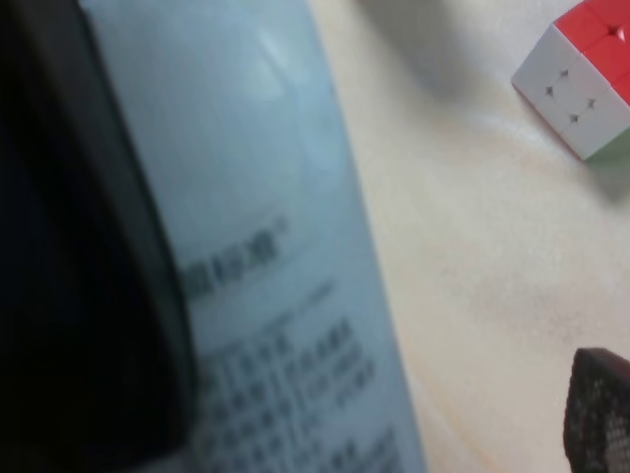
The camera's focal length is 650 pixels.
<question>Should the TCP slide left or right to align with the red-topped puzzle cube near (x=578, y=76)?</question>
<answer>Right.</answer>
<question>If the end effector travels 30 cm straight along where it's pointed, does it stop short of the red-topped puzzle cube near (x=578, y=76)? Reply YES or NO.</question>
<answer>NO.</answer>
